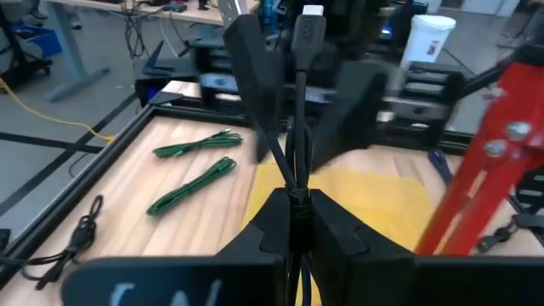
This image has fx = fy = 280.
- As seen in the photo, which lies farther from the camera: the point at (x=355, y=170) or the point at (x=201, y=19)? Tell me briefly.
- The point at (x=201, y=19) lies farther out.
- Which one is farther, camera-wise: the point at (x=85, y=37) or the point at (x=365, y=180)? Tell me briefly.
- The point at (x=85, y=37), I'd say.
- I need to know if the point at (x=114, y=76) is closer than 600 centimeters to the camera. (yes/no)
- yes
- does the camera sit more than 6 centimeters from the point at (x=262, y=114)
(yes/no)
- yes
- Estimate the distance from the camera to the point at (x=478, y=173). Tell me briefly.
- Close to 15.7 centimeters.
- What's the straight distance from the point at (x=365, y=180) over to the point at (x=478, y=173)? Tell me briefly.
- Around 35.0 centimeters, point to point.
